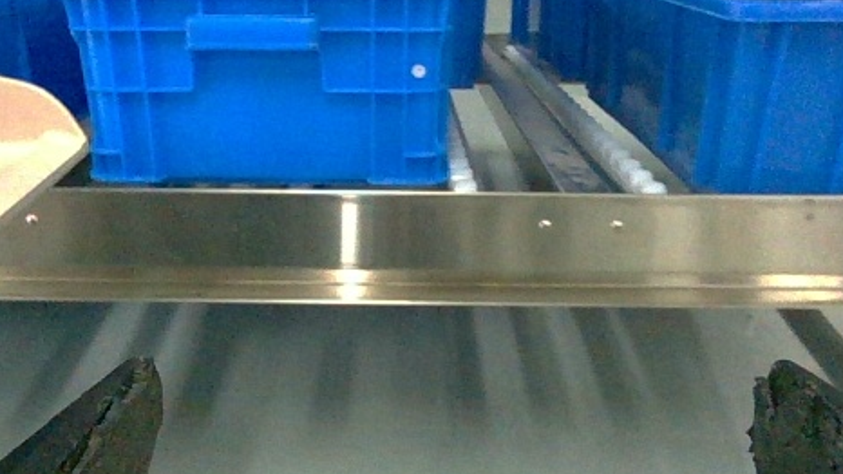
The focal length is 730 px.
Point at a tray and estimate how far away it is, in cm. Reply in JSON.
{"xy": [266, 73], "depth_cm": 56.4}
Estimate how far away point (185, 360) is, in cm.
96.5
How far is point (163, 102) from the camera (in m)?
0.579
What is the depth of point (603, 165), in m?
0.697
